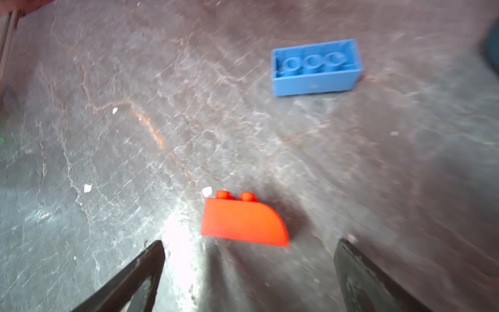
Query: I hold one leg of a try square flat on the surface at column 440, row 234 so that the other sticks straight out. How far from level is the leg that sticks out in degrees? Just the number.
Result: 90
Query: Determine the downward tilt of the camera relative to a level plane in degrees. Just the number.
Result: 66
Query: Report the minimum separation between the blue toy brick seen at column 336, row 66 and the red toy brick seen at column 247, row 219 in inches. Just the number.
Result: 3
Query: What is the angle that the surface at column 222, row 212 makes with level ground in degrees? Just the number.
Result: 2
